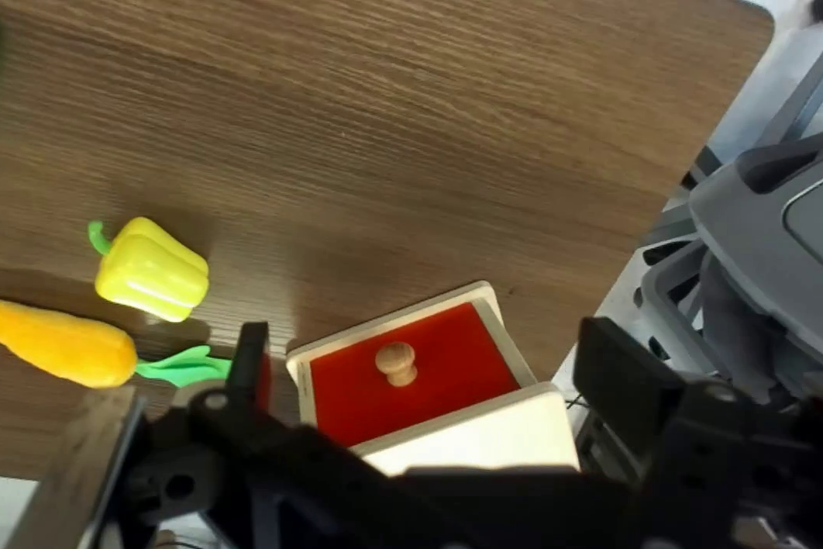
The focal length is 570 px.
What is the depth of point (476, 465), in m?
0.296
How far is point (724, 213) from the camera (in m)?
0.686
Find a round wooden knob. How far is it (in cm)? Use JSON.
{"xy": [394, 357], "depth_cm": 31.3}
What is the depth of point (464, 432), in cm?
28.8
